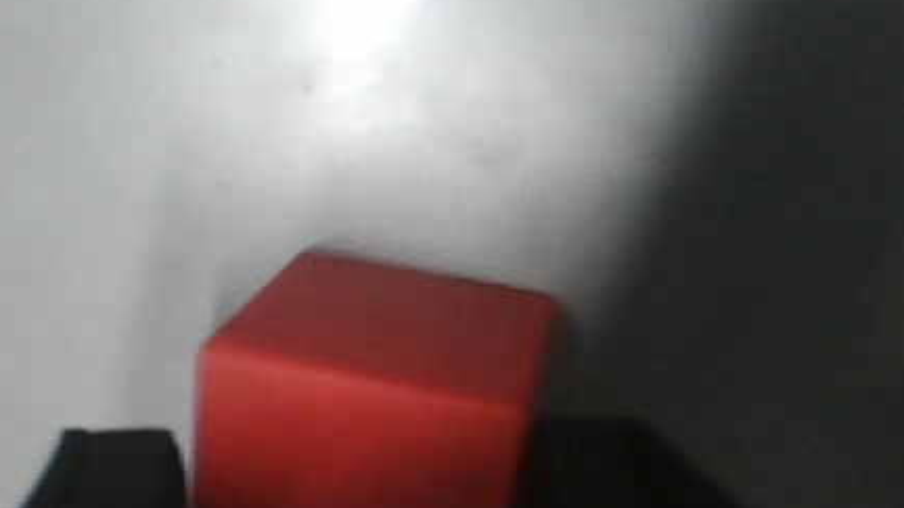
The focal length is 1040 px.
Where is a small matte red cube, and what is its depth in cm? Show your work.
Location: (365, 394)
Edge pixels: (197, 433), (514, 495)
Size in pixels = √((514 - 197)² + (495 - 433)²) = 323 px
Actual size ≈ 3.4 cm
Depth = focal length · actual size / size in pixels = 1040 · 3.4 / 323 = 10.9 cm
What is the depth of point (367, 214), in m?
0.133
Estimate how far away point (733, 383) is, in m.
0.128
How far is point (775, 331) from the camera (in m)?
0.125
